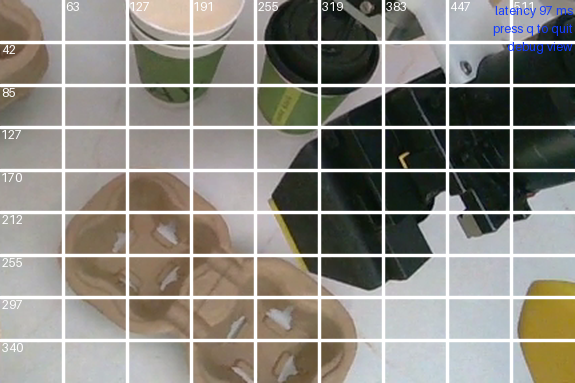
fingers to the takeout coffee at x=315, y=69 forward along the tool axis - 11.4 inches.
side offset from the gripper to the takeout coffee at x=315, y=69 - Right: 1.8 inches.
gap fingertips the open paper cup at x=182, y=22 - 12.1 inches.
